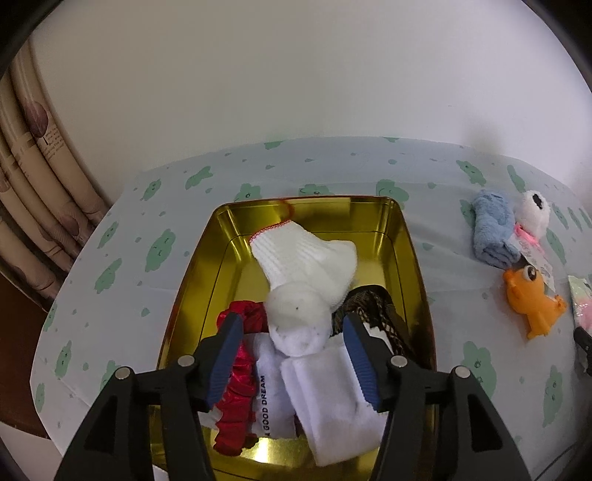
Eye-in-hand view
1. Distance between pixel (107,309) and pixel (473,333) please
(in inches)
16.0 in
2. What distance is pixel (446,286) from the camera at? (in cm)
17.5 cm
